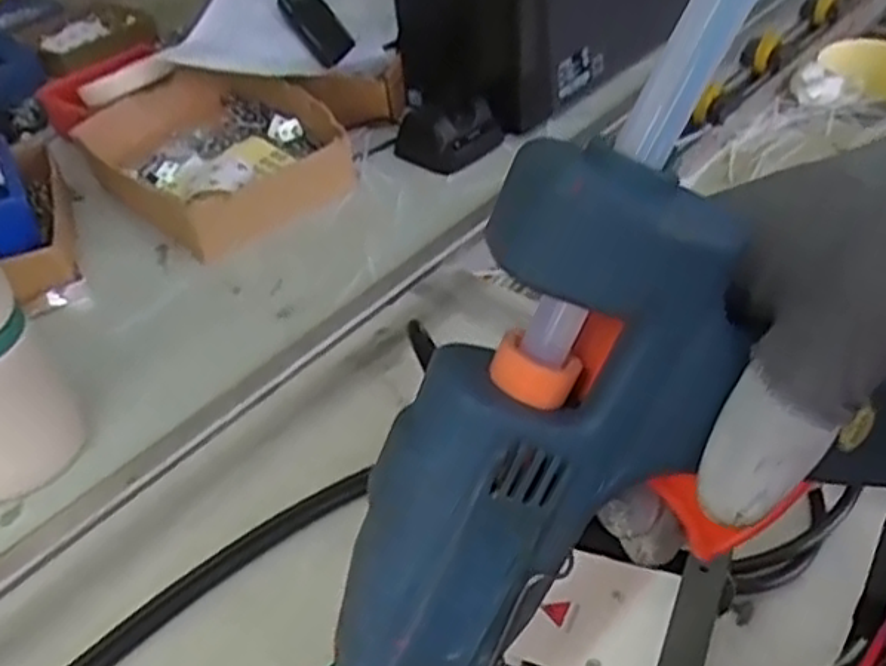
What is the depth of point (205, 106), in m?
0.79
